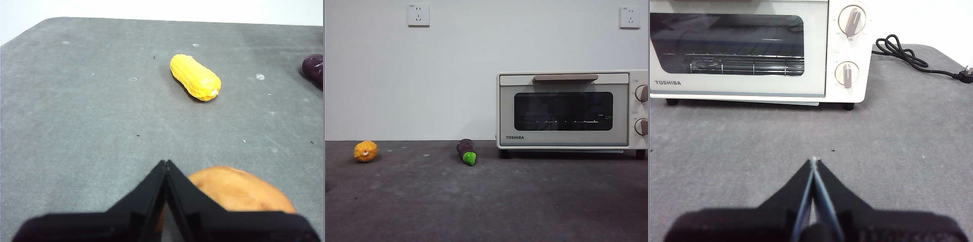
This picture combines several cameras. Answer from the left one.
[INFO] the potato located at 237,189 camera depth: 0.138 m.
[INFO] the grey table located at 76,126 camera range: 0.300 m.
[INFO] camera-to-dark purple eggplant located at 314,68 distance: 0.396 m.
